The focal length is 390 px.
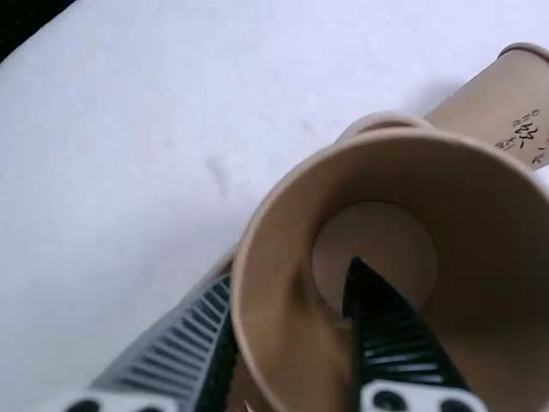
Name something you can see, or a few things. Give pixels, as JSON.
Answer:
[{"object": "held cup", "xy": [369, 249]}]

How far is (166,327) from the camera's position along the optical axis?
100 mm

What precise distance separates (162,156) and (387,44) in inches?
6.42

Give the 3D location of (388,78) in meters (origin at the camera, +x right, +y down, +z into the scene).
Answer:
(0.076, -0.076, 0.243)

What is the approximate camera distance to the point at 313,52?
250mm

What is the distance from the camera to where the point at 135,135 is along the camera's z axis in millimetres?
270

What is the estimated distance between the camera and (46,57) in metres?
0.277

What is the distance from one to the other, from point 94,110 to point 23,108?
0.054m

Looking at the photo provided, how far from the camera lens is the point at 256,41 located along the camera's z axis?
10.07 inches

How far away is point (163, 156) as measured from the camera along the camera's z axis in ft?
0.879

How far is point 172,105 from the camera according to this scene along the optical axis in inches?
10.47

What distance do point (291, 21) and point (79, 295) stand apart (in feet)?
0.773

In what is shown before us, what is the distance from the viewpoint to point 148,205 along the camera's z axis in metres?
0.269

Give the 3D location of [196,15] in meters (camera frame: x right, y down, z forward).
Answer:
(-0.046, -0.125, 0.262)

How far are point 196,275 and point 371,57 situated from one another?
18.1cm
